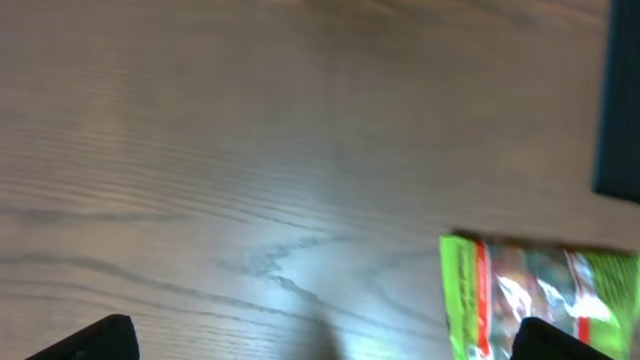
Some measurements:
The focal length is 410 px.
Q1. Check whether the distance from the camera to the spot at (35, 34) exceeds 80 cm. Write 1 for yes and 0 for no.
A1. 0

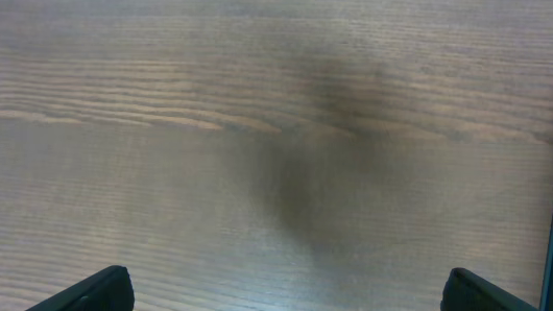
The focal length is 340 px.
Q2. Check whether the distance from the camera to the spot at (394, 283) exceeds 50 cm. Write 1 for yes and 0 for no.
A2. 0

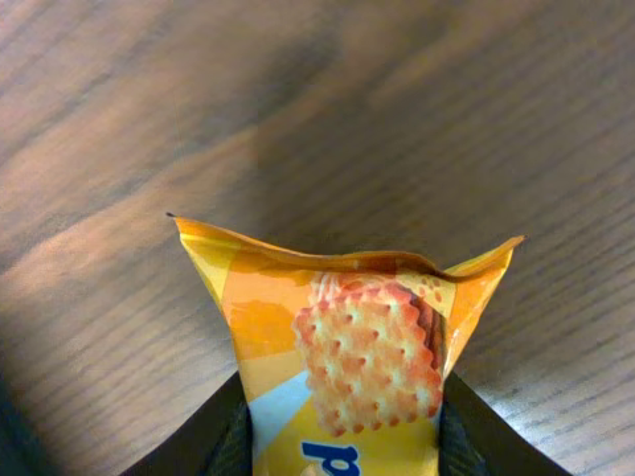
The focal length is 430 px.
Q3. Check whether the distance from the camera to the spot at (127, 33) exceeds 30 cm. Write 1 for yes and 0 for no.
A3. 0

